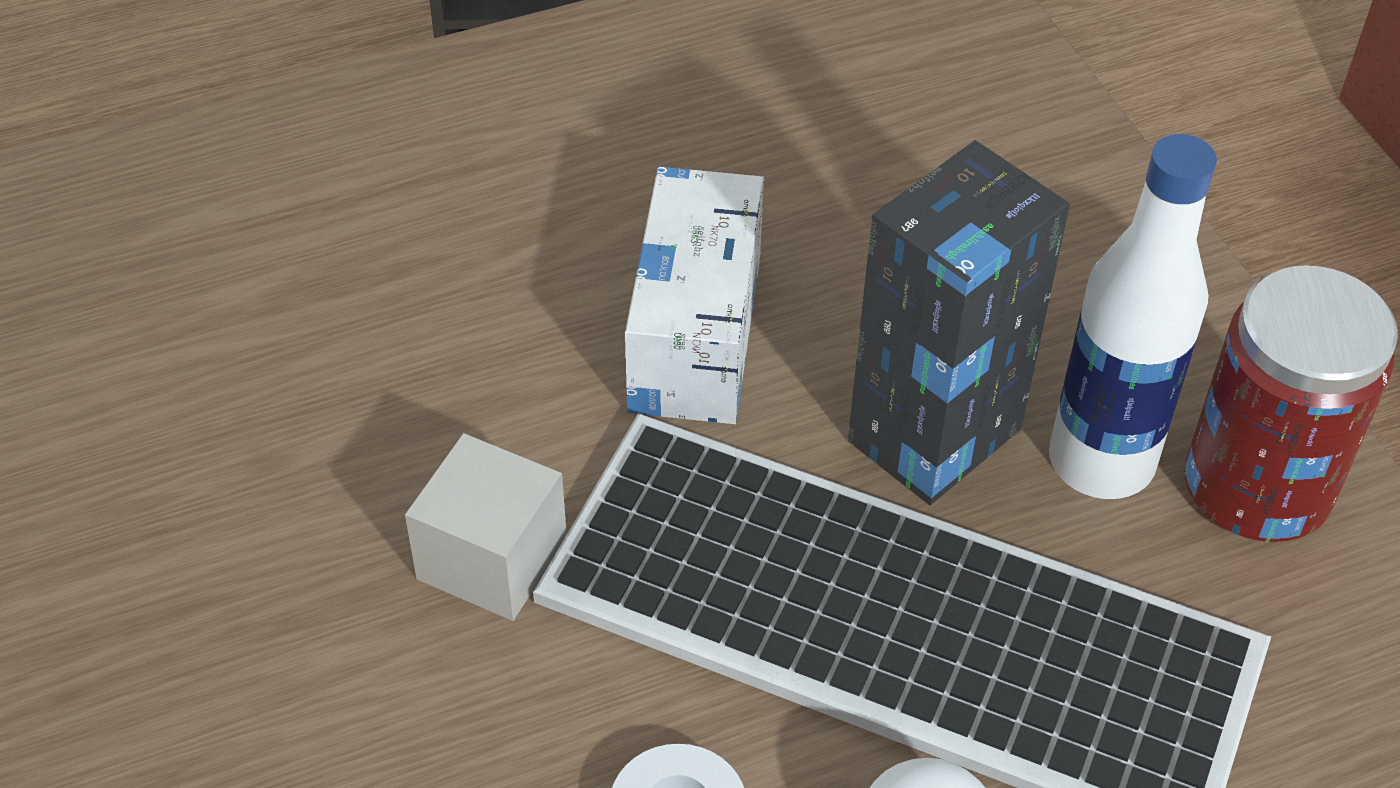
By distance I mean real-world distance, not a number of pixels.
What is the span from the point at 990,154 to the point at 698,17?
0.394 metres

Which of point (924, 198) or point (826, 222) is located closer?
point (924, 198)

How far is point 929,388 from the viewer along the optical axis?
3.377ft

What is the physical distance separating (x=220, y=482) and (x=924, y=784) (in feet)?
1.410

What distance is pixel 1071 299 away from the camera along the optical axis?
1191 millimetres

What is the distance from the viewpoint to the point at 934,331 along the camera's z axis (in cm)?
99.7

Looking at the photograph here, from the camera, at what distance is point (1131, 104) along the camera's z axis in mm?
2554

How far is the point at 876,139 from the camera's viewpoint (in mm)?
1276

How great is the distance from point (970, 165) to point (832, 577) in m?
0.224

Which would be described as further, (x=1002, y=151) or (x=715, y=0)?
(x=715, y=0)

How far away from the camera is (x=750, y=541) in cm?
105.9

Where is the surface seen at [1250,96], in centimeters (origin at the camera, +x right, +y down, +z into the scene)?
(70.4, -38.0, 256.6)

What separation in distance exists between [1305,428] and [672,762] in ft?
1.164

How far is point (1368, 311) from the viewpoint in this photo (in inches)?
39.35

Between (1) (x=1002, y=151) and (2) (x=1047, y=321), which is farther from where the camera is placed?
(1) (x=1002, y=151)

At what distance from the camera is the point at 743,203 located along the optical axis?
3.740 feet

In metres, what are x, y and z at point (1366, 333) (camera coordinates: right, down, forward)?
(0.329, -0.030, 0.990)

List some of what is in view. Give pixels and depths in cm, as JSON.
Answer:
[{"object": "keyboard", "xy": [902, 621], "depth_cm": 102.8}, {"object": "jar", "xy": [1290, 402], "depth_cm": 98.8}]
